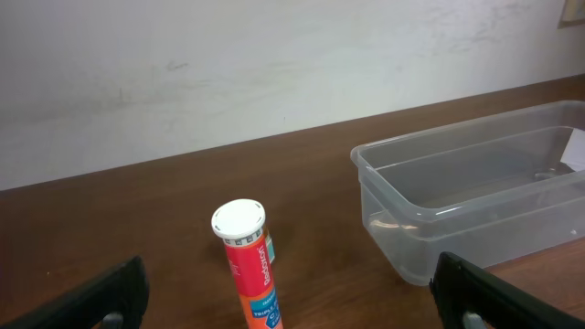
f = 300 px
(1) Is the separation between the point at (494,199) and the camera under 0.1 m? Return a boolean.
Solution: False
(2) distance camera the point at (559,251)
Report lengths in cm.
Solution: 30.1 cm.
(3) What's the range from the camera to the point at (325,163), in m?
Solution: 0.514 m.
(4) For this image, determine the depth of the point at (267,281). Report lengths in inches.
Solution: 8.0 in.
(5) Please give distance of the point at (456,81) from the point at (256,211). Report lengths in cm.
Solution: 69.4 cm.
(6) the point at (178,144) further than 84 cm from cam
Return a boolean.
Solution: False
